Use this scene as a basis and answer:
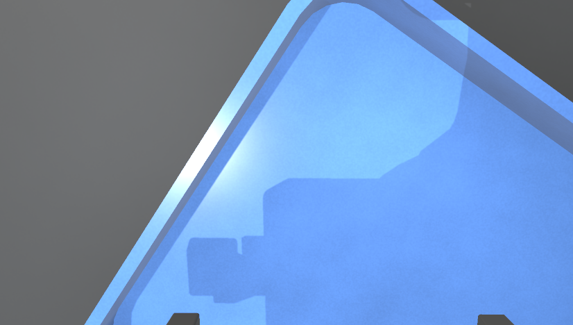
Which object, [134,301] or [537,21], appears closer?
[537,21]

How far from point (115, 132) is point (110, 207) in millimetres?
29

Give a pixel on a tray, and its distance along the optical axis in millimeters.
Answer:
(368, 187), 158 millimeters

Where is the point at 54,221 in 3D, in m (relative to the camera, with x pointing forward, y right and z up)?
(0.170, -0.089, -0.023)

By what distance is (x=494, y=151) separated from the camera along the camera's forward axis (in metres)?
0.15

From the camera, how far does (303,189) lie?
0.16 meters

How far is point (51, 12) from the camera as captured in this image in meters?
0.15

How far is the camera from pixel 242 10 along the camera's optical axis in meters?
0.15

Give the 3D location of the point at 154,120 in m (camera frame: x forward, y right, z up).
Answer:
(0.159, -0.048, 0.015)

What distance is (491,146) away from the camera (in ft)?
0.50

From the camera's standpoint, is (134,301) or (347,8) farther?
(134,301)

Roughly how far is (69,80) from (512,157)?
0.16 m

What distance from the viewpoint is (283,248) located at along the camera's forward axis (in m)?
0.17

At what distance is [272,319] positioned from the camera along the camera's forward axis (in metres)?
0.17

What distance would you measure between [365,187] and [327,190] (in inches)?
0.55

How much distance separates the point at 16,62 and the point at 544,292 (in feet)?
0.69

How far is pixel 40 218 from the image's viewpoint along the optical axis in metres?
0.17
